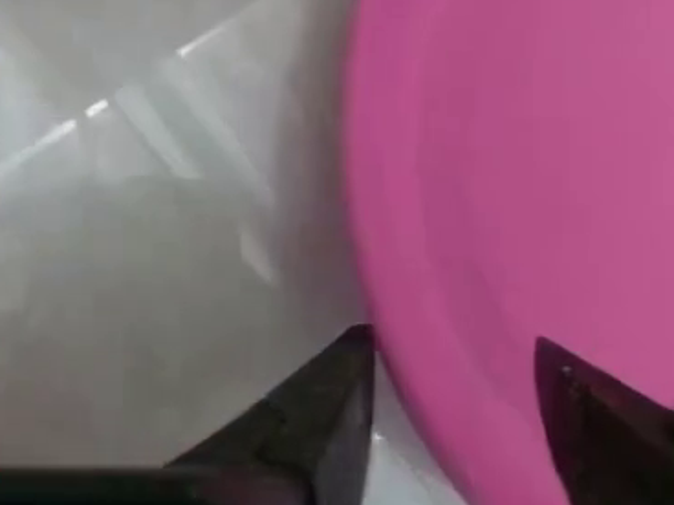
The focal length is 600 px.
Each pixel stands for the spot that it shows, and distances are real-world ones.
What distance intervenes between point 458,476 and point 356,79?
0.258 ft

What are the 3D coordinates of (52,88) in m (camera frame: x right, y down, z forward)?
(-0.050, -0.029, 0.108)

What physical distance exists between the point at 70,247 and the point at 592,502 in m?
0.094

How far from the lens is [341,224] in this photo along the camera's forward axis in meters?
0.124

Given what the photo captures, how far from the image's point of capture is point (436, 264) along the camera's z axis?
12.1 cm

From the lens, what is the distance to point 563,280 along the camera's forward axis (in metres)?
0.133

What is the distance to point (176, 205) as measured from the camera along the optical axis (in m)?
0.114

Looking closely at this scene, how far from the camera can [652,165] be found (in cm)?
14.2

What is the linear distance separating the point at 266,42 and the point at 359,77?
21 mm

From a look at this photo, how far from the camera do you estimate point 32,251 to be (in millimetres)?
108

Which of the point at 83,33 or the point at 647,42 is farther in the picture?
the point at 647,42

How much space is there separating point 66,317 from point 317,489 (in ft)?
0.211

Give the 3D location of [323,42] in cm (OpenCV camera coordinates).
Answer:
(-0.3, -4.3, 12.1)

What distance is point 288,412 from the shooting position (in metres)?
0.073

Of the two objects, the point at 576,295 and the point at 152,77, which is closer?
the point at 152,77

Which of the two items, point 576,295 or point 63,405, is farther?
point 576,295

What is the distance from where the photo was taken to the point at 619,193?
0.139 metres

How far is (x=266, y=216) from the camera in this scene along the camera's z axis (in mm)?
119

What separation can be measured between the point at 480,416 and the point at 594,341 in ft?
0.120

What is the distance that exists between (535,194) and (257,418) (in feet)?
0.288

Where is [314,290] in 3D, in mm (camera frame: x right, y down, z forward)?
(-4, 8, 122)
